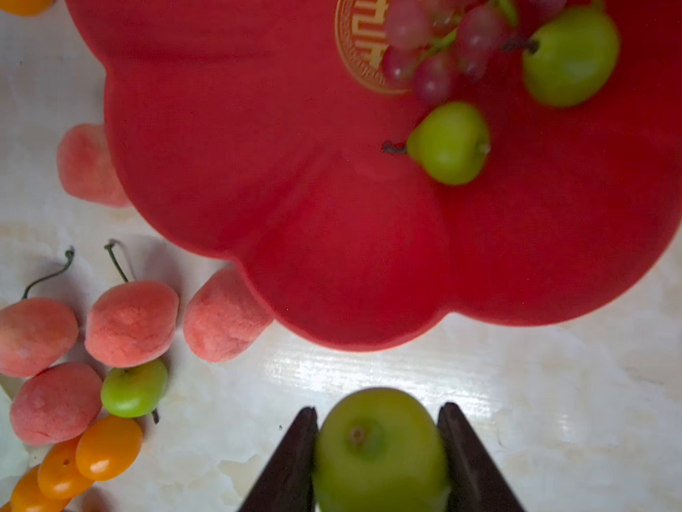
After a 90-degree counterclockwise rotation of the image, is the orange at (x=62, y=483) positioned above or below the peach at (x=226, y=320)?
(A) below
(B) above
A
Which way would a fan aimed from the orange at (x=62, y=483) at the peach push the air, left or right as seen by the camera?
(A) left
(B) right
B
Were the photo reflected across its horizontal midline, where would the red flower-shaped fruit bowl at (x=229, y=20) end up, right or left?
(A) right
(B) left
B
